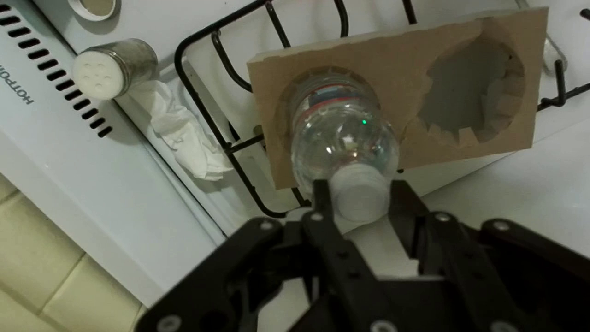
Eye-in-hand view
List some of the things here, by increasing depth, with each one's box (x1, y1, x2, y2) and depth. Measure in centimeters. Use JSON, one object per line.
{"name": "clear plastic bottle", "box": [287, 69, 399, 228], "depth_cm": 17.9}
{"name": "cardboard holder", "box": [248, 8, 548, 189], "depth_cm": 26.3}
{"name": "salt shaker", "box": [72, 38, 158, 100], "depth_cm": 27.2}
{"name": "crumpled white tissue", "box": [128, 81, 233, 180], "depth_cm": 38.5}

